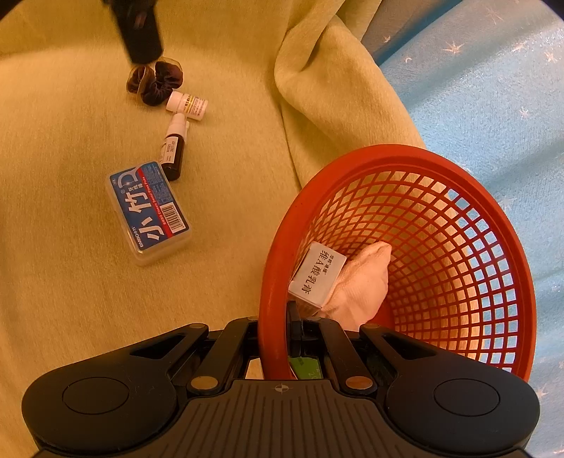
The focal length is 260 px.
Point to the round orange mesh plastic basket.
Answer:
[500, 268]

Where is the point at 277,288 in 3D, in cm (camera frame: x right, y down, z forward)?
(0.3, 1.4, 9.2)

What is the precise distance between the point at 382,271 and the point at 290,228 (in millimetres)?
139

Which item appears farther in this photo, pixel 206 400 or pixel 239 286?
pixel 239 286

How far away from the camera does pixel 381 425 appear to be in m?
0.04

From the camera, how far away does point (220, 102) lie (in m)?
0.28

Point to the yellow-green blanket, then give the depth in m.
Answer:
(63,246), 0.186 m

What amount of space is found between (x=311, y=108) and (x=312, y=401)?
285 millimetres

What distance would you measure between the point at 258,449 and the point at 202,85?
13.78 inches

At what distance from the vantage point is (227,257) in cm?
26.6

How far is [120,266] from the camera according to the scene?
21.3 centimetres

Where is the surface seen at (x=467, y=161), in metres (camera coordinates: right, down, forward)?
(0.295, -0.131, 0.292)

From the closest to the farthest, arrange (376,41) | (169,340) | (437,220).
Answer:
(169,340) < (437,220) < (376,41)

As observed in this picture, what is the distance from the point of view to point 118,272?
21.1cm

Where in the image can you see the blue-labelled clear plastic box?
(148, 210)

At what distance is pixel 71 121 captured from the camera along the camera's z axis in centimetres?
19.6

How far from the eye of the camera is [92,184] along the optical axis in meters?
0.21

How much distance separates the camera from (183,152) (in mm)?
259

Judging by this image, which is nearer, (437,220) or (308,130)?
(437,220)

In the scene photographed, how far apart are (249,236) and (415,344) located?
226 mm
